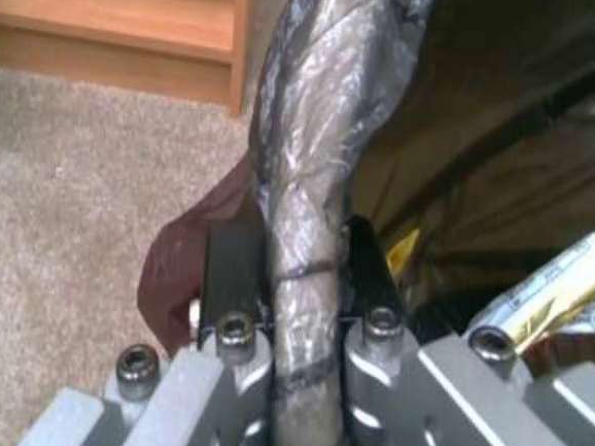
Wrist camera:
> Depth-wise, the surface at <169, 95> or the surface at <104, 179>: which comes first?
The surface at <104, 179>.
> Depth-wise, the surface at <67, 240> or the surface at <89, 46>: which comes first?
The surface at <67, 240>.
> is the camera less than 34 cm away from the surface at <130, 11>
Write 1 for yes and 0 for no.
0
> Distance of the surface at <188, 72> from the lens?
57.6 cm.
